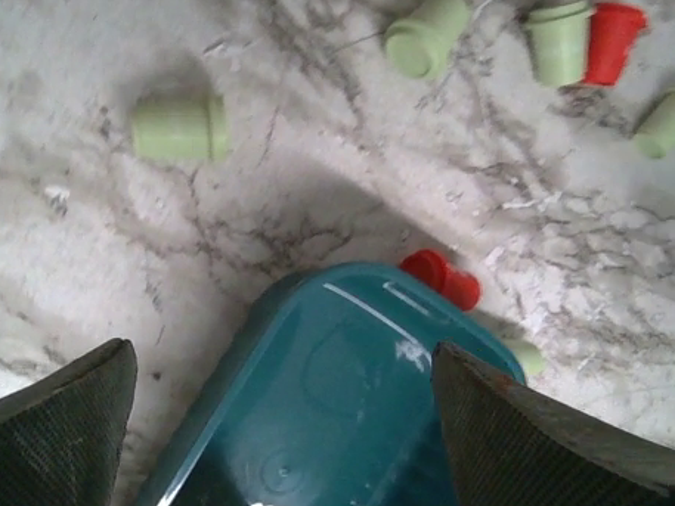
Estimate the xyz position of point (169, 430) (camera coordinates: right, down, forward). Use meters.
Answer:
(-0.090, 0.095, 0.298)

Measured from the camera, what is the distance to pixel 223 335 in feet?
1.004

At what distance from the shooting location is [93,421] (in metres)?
0.113

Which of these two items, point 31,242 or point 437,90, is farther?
point 437,90

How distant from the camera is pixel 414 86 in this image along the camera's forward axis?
338 millimetres

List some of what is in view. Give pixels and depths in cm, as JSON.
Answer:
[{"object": "basket", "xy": [361, 443], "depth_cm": 34.5}]

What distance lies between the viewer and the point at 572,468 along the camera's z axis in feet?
0.241

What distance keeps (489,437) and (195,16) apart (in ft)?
0.830

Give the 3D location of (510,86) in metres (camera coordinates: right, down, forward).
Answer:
(0.104, -0.101, 0.366)

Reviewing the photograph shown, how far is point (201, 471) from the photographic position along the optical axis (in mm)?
305

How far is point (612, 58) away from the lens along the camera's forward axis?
14.28 inches

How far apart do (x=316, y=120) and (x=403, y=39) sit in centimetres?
6.0

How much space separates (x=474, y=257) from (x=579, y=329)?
106 millimetres

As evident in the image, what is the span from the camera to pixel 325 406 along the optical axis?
33.3 cm

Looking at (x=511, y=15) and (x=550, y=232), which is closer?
(x=511, y=15)

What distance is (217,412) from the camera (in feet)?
0.789

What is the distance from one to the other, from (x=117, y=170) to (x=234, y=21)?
9.5cm

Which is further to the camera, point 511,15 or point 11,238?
point 511,15
